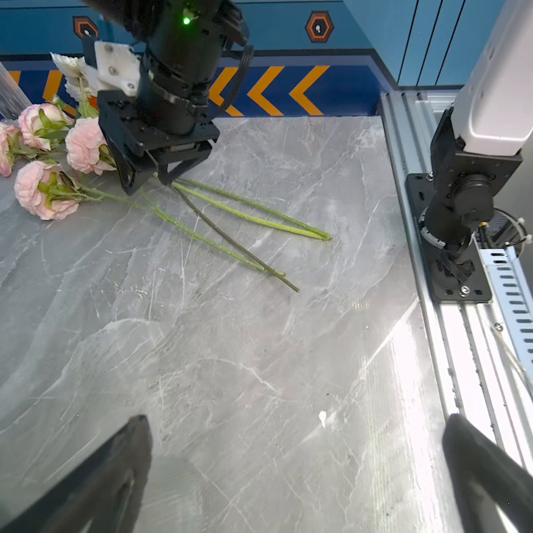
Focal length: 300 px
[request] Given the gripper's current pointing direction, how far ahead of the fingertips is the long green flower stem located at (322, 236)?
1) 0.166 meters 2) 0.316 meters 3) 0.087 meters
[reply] 2)
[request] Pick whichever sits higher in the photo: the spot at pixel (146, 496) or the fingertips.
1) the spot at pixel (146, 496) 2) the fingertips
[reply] 2)
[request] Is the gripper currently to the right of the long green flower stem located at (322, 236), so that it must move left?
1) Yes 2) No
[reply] 2)
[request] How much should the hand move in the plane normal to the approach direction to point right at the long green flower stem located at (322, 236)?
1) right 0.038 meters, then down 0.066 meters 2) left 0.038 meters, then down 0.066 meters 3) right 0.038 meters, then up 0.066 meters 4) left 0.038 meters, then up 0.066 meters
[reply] 1)
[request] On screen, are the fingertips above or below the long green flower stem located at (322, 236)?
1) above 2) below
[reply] 2)
